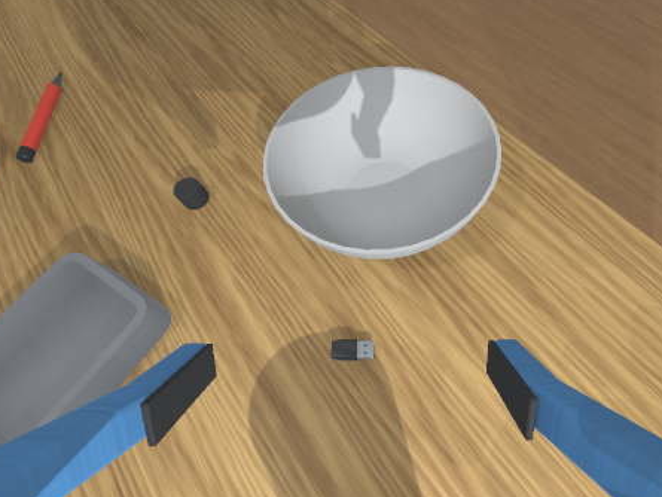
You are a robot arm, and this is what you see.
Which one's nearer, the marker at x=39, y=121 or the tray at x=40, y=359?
For the marker at x=39, y=121 versus the tray at x=40, y=359, closer to the camera is the tray.
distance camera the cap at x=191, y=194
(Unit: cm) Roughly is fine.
The cap at x=191, y=194 has a depth from the camera of 32 centimeters.
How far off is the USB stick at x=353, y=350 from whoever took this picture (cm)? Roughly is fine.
In this image, the depth of the USB stick at x=353, y=350 is roughly 23 centimeters.
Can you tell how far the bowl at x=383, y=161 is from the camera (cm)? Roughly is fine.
The distance from the camera to the bowl at x=383, y=161 is 31 centimeters.
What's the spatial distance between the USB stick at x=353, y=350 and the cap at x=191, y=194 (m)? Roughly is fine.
The USB stick at x=353, y=350 and the cap at x=191, y=194 sit about 0.20 meters from each other.
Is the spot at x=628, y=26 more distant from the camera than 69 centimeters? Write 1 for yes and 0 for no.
1
